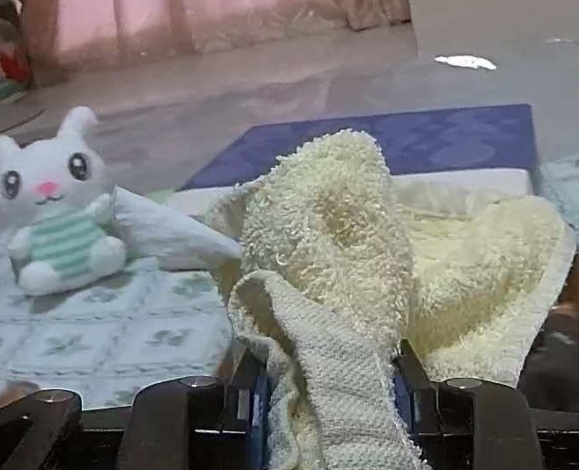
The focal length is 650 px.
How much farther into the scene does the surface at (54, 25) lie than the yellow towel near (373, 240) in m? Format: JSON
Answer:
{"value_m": 2.10}
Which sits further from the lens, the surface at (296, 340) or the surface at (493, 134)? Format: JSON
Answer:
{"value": "surface at (493, 134)"}
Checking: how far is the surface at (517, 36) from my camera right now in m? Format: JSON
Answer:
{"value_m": 1.30}
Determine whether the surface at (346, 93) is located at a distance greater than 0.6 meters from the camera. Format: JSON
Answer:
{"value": true}
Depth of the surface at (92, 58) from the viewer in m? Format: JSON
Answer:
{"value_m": 2.28}
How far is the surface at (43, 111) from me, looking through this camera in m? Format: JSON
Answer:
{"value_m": 1.79}
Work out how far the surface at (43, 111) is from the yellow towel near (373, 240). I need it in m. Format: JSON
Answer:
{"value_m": 1.85}
